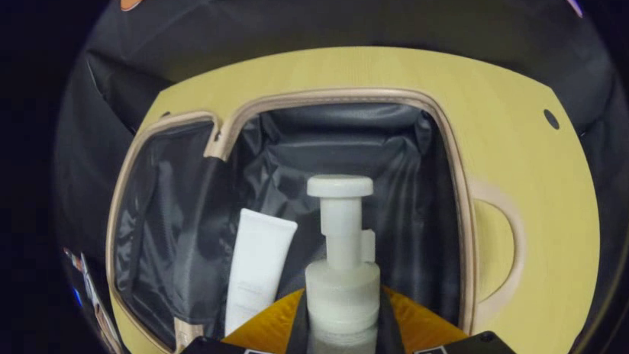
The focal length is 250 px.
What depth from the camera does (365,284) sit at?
4.01 inches

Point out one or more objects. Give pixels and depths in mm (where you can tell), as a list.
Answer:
- wooden table (540, 208): 200 mm
- white pump bottle (341, 284): 102 mm
- white tube (257, 265): 198 mm
- suitcase handle (518, 244)

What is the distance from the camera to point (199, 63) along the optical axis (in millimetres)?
451

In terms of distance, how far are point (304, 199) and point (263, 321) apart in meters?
0.151

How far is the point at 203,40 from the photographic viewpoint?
391mm

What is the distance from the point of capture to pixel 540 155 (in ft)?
0.756

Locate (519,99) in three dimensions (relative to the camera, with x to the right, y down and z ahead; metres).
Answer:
(0.344, -0.158, 0.280)

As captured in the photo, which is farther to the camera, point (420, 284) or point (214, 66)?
point (214, 66)

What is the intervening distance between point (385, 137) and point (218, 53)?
1.401ft

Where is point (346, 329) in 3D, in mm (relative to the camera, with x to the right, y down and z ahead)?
(14, 91, 102)

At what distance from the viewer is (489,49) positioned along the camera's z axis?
32.2cm

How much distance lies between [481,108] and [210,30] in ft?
1.717

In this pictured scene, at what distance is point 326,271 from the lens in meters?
0.109

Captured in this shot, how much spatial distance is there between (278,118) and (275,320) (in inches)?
8.10

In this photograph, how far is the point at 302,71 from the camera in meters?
0.391

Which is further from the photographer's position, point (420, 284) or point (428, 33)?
point (428, 33)

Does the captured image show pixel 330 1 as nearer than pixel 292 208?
No

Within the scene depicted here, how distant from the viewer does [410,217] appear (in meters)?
0.214
